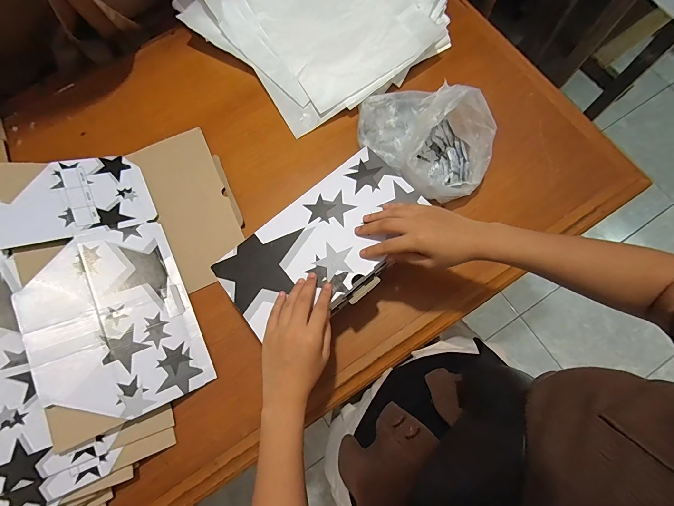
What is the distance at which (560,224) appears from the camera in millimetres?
552

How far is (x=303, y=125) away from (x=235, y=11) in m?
0.263

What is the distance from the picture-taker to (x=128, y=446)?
1.507 ft

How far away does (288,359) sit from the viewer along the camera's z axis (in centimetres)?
35.9

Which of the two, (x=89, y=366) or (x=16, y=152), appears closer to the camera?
(x=89, y=366)

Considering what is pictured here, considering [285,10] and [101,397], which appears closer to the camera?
[101,397]

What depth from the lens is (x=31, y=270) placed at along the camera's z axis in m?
0.464

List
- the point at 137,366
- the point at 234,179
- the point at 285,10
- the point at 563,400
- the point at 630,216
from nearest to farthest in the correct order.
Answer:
the point at 563,400 → the point at 137,366 → the point at 234,179 → the point at 285,10 → the point at 630,216

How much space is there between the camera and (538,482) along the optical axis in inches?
7.07

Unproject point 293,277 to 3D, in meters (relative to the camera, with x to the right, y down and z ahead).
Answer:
(-0.057, 0.033, 0.431)

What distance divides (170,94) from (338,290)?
514mm

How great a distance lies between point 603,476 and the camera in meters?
0.167

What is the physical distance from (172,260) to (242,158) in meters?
0.213

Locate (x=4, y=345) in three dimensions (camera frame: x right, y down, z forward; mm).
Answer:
(-429, 119, 426)

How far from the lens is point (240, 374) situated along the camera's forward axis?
51.3 centimetres

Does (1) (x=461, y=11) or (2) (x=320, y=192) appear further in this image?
(1) (x=461, y=11)

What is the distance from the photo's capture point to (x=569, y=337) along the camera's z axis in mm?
1184

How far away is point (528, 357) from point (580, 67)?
111.7 centimetres

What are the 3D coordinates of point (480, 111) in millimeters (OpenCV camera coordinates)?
(215, -212, 496)

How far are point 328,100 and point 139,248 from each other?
15.96 inches

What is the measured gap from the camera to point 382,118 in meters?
0.520

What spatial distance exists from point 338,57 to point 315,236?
378 mm

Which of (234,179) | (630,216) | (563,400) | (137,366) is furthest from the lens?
(630,216)
